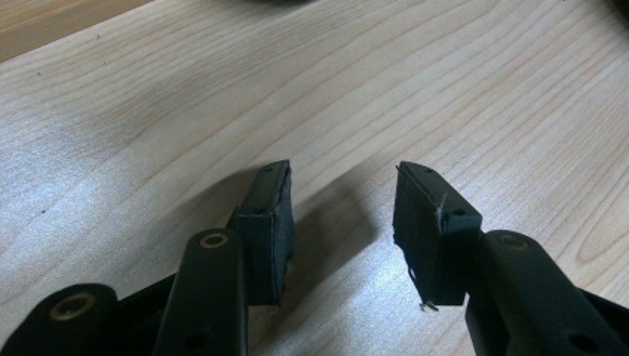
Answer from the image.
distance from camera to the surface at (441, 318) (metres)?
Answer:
0.115 m
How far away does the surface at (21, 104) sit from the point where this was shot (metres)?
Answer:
0.100 m
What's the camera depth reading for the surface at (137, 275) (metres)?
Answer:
0.098 m
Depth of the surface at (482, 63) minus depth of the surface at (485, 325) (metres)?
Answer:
0.076 m
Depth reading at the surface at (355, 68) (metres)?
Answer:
0.127 m
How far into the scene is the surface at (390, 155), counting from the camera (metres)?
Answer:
0.123 m
